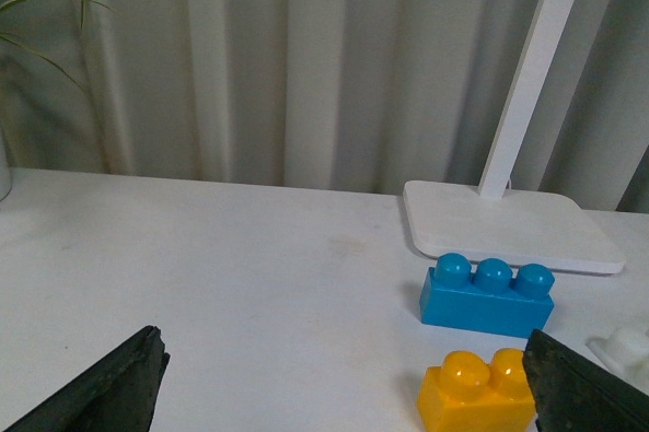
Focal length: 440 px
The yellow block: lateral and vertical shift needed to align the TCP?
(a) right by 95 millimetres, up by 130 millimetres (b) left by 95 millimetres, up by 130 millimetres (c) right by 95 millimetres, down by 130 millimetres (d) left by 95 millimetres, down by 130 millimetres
(c)
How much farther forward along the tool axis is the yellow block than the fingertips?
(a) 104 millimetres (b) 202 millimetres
(a)
